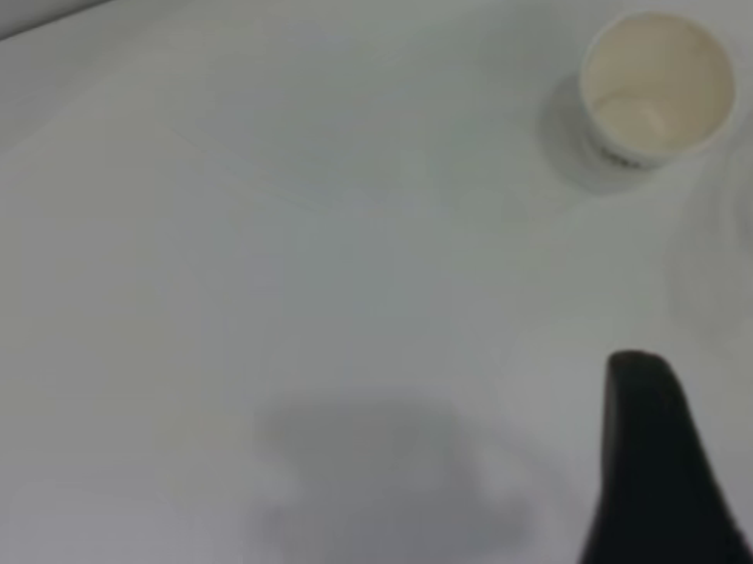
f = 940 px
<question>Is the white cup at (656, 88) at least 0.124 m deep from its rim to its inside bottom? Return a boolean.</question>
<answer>false</answer>
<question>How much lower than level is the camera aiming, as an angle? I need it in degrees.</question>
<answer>80</answer>
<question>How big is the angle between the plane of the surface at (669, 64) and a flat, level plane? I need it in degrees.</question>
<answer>74</answer>
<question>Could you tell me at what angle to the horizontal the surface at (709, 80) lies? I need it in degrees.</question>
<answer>75</answer>
